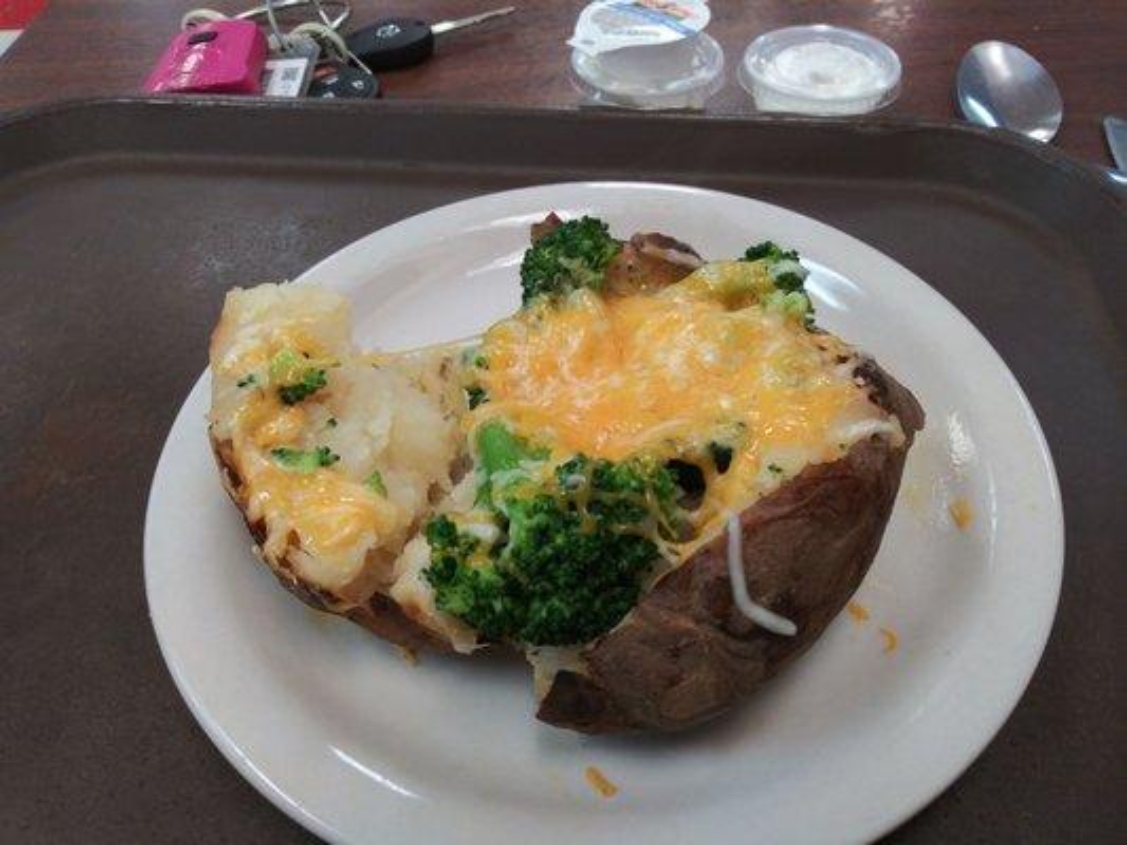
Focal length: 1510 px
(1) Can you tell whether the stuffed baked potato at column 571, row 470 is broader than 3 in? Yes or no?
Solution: yes
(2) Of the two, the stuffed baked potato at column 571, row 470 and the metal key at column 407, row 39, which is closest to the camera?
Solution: the stuffed baked potato
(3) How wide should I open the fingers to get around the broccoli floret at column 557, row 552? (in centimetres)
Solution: approximately 5.5 cm
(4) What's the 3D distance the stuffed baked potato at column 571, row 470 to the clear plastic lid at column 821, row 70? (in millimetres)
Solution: approximately 270 mm
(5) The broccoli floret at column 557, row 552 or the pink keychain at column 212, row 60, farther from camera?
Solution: the pink keychain
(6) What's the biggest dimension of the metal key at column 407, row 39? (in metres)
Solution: approximately 0.069 m
